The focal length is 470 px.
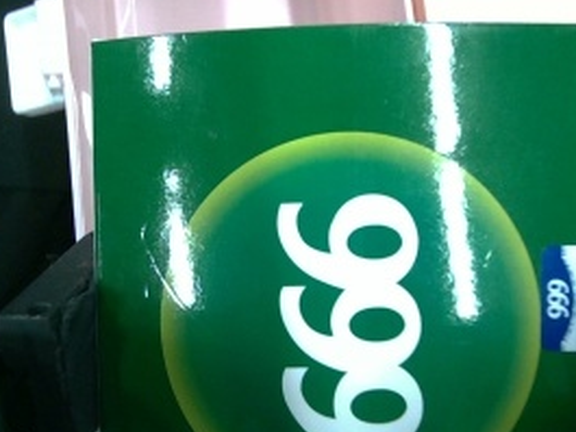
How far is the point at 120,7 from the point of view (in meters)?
0.32

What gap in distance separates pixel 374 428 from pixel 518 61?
0.06 metres

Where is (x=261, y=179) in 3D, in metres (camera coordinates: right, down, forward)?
(-0.004, -0.005, 0.068)

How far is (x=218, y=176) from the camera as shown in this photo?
6.8cm

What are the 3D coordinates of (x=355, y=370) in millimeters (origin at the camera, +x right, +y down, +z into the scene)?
(10, 22, 67)

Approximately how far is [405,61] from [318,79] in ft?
0.04

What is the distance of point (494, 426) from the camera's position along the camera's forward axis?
0.225 ft

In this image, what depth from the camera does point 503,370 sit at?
6.8 cm

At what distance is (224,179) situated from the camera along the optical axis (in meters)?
0.07

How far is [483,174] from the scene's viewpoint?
0.07 metres

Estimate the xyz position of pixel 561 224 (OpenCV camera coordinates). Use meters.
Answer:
(0.040, 0.001, 0.069)

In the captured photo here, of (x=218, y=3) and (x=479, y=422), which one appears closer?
(x=479, y=422)

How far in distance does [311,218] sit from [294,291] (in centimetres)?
1.1

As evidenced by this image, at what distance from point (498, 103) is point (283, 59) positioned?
0.03 m

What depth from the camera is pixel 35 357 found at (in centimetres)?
6.2

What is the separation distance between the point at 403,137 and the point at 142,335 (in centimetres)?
4.7

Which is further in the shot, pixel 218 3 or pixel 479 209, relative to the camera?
pixel 218 3

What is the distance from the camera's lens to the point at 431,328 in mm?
68

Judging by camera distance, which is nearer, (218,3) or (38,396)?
(38,396)

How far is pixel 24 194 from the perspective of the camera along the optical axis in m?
0.30

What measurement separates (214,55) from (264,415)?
5.2cm
